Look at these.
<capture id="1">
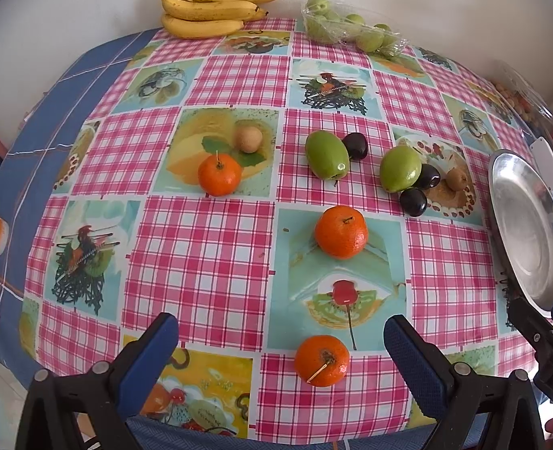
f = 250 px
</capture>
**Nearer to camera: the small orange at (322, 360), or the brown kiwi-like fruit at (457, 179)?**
The small orange.

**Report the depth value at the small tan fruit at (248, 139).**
Approximately 8.4 inches.

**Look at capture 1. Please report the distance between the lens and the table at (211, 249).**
Approximately 7.6 inches.

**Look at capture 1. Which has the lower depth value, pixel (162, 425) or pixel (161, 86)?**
Pixel (162, 425).

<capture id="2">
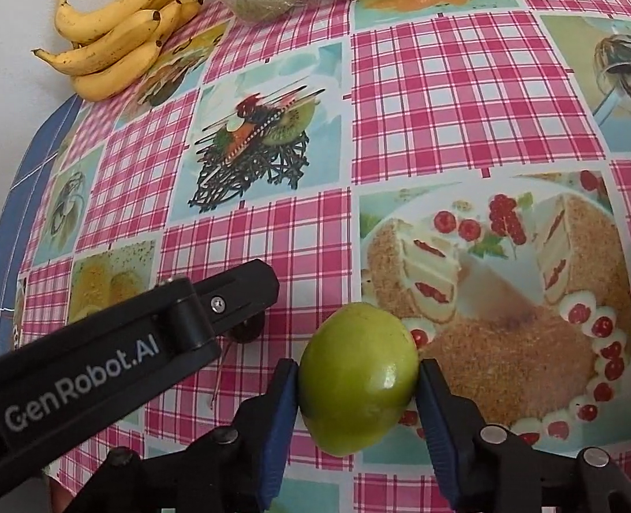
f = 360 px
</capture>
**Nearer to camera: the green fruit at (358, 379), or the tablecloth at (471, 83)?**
The green fruit.

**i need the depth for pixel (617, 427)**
Approximately 3.2 inches.

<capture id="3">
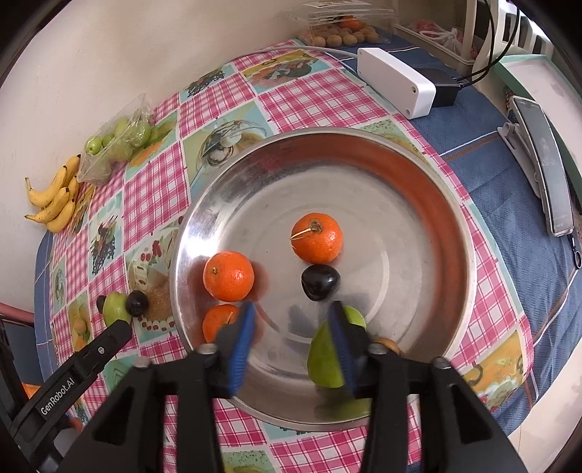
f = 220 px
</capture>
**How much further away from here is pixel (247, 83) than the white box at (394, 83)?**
Approximately 3.6 inches.

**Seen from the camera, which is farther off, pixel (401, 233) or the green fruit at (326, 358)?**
Pixel (401, 233).

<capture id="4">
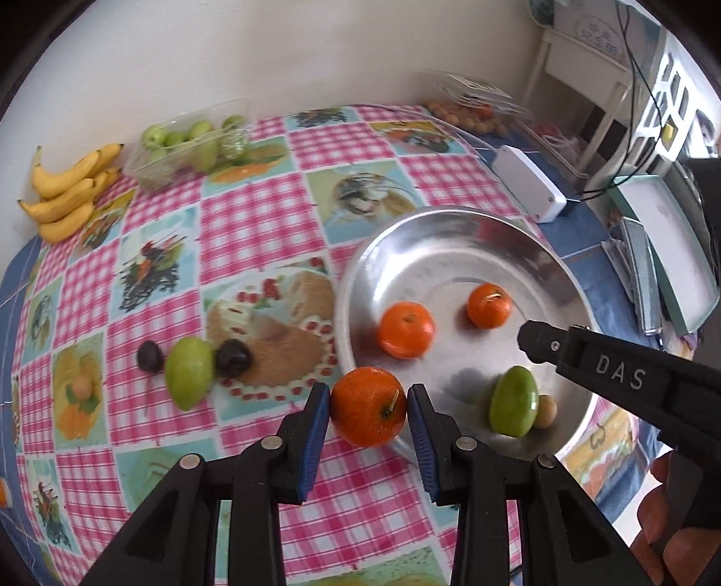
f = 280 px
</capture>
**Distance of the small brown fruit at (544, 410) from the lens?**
Approximately 6.3 inches.

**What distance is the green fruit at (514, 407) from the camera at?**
Approximately 6.1 inches.

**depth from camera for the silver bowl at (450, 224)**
Approximately 9.5 inches.

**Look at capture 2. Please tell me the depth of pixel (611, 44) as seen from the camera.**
Approximately 5.0 inches.

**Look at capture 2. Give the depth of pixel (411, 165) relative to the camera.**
Approximately 5.9 inches.

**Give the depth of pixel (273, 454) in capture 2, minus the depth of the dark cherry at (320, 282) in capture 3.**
-2.7 inches.

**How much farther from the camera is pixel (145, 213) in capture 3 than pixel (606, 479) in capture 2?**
7.7 inches.

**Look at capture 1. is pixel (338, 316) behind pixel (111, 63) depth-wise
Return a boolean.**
False

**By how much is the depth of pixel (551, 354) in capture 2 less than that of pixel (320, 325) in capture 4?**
4.2 inches.

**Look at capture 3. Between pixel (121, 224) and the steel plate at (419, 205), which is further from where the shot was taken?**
Pixel (121, 224).

